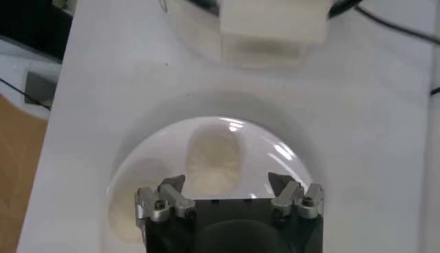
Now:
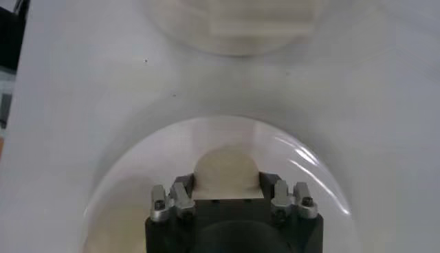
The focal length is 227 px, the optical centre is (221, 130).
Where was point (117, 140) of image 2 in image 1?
[137, 130]
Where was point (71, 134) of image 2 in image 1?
[99, 121]
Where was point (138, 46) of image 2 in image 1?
[160, 51]
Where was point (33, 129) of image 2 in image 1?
[68, 114]
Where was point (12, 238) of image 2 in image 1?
[47, 200]
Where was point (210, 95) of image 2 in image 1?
[217, 99]
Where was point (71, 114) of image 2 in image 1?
[100, 104]
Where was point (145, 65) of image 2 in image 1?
[165, 68]
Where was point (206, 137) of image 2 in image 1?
[211, 135]
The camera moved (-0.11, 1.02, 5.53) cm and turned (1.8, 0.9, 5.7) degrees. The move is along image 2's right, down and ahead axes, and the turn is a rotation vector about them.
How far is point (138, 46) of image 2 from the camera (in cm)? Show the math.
In image 1: (160, 51)
Lens distortion: small
With the camera's turn undone = (160, 51) rotated by (-1.8, -0.9, -5.7) degrees = (150, 65)
Parallax in y = 65 − 46 = 19 px
Pixels from centre = 65 − 130 = -65 px
Depth = (focal length × move down − pixels from centre × move ahead) ÷ parallax = (227 × 1.02 − (-65) × 5.53) ÷ 19 = (231.54 − (-359.45)) ÷ 19 = 590.99 ÷ 19 = 31.1 cm
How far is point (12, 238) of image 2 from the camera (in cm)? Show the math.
In image 1: (47, 200)
Lens distortion: small
With the camera's turn undone = (47, 200) rotated by (-1.8, -0.9, -5.7) degrees = (48, 226)
Parallax in x = 48 − 12 = 36 px
Pixels from centre = 48 − 221 = -173 px
Depth = (focal length × move right − pixels from centre × move ahead) ÷ parallax = (227 × (-0.11) − (-173) × 5.53) ÷ 36 = (-24.97 − (-956.69)) ÷ 36 = 931.72 ÷ 36 = 25.9 cm
